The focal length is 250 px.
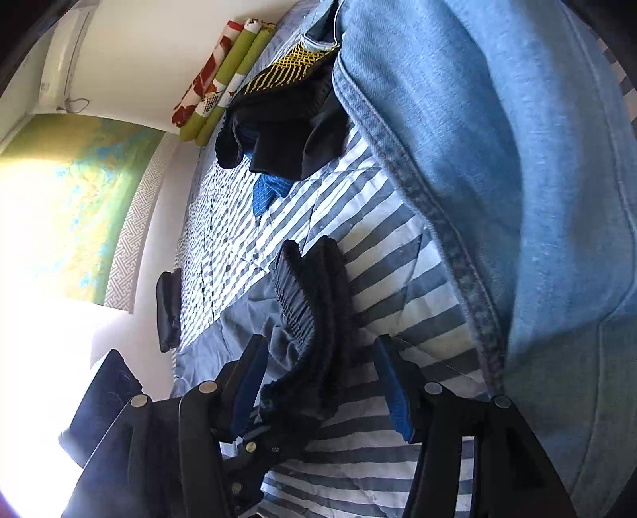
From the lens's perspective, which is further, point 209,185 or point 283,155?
point 209,185

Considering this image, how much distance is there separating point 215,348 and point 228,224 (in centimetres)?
19.9

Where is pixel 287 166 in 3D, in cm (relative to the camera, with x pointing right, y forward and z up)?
(-2.9, 19.8, 9.4)

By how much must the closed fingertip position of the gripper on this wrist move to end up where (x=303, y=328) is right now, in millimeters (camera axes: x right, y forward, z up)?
(-11, 10, 7)

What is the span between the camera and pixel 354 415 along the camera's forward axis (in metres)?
0.128

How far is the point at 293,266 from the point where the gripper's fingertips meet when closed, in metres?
0.050

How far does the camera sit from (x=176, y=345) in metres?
0.708

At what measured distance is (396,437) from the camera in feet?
0.336

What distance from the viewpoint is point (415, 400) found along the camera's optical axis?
7.1 cm

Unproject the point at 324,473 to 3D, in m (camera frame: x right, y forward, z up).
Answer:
(0.002, 0.132, -0.137)

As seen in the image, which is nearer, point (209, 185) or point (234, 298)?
point (234, 298)

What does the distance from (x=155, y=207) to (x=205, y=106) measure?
1.874 ft

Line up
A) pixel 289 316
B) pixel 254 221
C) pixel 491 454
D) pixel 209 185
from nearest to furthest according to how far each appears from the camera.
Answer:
pixel 491 454
pixel 289 316
pixel 254 221
pixel 209 185

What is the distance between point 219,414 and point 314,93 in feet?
0.820

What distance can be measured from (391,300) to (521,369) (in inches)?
2.95

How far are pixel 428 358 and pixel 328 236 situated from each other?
0.106 meters

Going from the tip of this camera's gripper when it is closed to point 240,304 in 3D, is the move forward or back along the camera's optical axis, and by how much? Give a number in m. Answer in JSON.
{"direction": "forward", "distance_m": 0.148}

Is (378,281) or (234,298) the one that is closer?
(378,281)

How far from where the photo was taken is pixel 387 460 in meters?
0.101

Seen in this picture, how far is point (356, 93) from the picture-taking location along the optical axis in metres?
0.074

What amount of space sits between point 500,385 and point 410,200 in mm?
79

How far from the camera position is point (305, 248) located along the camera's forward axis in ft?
0.635

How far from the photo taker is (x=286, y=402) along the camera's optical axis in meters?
0.122

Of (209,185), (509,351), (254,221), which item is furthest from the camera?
(209,185)

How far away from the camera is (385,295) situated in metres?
0.128

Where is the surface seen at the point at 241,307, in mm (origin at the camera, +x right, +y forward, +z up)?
(-92, 274, -36)

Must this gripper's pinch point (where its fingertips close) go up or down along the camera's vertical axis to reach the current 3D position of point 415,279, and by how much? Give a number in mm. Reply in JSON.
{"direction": "up", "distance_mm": 35}
